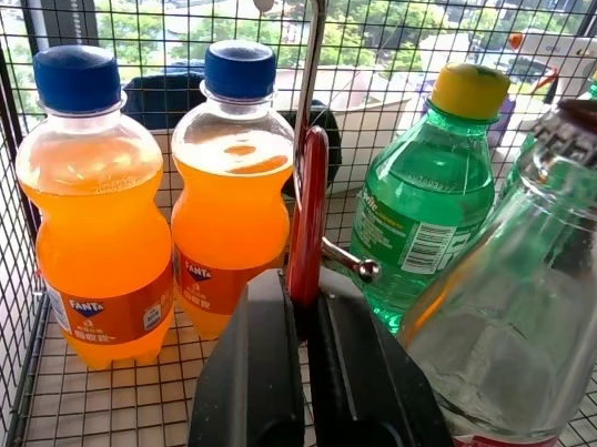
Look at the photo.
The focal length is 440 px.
Q1. Is a finger opening of 2 in wide enough for the cap at [78, 79]? Write 1 for yes and 0 for no.
A1. 1

Q2. When the cap at [78, 79] is moved to the bottle, does it go right or left in the photo?
A2. Right

